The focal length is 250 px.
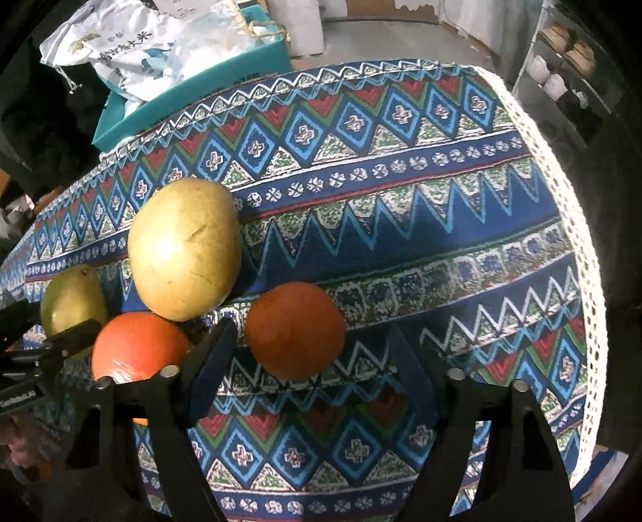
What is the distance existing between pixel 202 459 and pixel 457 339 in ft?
0.581

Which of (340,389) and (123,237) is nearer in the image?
(340,389)

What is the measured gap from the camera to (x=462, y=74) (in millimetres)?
133

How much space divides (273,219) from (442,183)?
0.366ft

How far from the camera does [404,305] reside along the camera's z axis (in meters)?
0.126

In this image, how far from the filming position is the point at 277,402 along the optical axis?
0.124 meters

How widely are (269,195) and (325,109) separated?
7.8cm

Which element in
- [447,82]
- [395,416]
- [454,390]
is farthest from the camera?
[447,82]

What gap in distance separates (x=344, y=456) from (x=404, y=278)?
0.108 metres

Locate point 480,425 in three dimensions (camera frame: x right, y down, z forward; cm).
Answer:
(9.8, 9.5, 9.3)

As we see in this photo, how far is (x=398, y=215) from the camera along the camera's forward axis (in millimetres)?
140

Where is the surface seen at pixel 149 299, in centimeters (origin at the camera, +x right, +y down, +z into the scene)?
(-8.4, 2.0, 10.7)

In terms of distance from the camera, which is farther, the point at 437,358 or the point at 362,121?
the point at 362,121

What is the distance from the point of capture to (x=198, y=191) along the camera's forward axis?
0.104 m

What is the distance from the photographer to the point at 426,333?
0.118 m

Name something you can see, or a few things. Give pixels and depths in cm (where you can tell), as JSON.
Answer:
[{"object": "shoe rack", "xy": [570, 60]}, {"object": "held green pear", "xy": [72, 299]}, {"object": "yellow pear", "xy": [185, 249], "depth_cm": 9.7}]

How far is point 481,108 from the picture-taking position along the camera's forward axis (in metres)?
0.132

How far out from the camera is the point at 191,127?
6.56 inches
